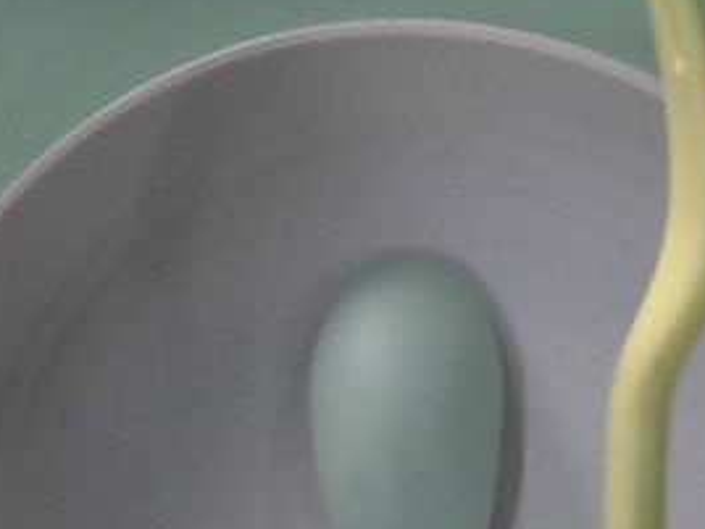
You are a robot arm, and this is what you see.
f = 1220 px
[request] Please report the distance between the lens and the spot at (598, 377). [centimetres]
[reply] From the look of it, the spot at (598, 377) is 21.8 centimeters from the camera.
[request] Please report the distance between the lens and the spot at (240, 125). [centimetres]
[reply] From the look of it, the spot at (240, 125) is 22.6 centimeters from the camera.
[request] Please report the distance between the lens and the spot at (582, 498). [centimetres]
[reply] From the look of it, the spot at (582, 498) is 21.9 centimeters from the camera.
